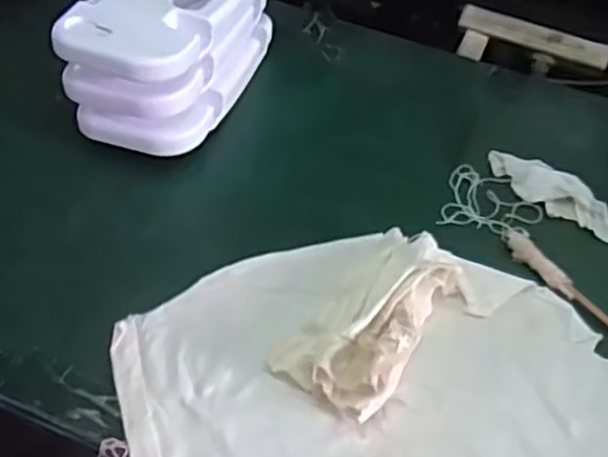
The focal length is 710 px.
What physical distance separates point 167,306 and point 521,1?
0.978 meters

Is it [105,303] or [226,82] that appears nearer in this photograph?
[105,303]

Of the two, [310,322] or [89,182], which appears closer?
[310,322]

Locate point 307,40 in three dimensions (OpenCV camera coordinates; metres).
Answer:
(0.004, -0.222, 0.833)

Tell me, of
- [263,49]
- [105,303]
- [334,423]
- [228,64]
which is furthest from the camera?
[263,49]

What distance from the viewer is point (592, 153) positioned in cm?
71.8

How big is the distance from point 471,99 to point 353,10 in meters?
0.431

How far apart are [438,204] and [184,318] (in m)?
0.263

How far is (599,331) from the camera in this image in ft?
1.881

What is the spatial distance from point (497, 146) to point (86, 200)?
1.349 feet

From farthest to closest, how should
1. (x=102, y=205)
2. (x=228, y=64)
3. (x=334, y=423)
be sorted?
(x=228, y=64) → (x=102, y=205) → (x=334, y=423)

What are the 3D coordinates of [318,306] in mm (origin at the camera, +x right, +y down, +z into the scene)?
(12, 62, 570)

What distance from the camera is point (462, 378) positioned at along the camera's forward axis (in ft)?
1.768

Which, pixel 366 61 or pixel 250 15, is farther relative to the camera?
pixel 366 61

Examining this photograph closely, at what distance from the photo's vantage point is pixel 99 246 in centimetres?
58.9

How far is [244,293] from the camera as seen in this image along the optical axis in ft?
1.898

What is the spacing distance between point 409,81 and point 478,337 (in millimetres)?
351

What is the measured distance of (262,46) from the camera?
2.616 ft

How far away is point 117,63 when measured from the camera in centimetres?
62.9

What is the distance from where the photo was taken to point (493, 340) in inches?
22.19

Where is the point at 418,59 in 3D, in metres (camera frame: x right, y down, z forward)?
(0.137, -0.201, 0.836)

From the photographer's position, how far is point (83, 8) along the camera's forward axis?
0.634m

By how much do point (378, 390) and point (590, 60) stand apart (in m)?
0.589
